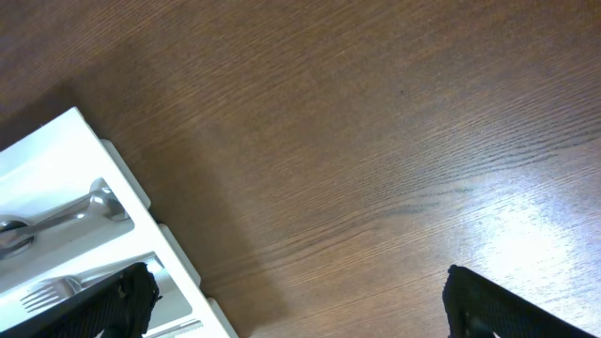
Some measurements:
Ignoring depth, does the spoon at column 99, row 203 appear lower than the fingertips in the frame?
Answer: No.
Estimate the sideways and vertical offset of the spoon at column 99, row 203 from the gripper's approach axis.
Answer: You'd move 228 millimetres left and 109 millimetres down.
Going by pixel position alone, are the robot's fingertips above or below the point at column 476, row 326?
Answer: The robot's fingertips appear above the point at column 476, row 326 in the picture.
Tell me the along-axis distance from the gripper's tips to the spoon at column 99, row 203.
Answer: 224 millimetres ahead.
